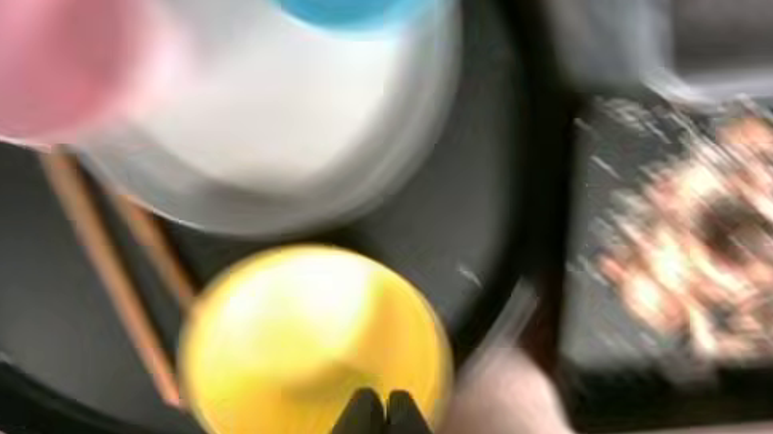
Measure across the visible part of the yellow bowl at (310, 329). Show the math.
Physical size ≈ 12.7 cm
Edge pixels: (189, 404), (427, 302)
Size in pixels = √((427 - 189)² + (404 - 302)²) = 259 px
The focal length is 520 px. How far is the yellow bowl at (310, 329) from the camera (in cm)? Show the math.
Depth = focal length × physical size / size in pixels = 520 × 12.7 / 259 = 25.5 cm
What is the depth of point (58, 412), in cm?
29.2
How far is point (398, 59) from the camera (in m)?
0.255
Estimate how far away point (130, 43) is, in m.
0.168
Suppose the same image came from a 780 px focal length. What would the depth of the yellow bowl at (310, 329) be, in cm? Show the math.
Depth = focal length × physical size / size in pixels = 780 × 12.7 / 259 = 38.2 cm
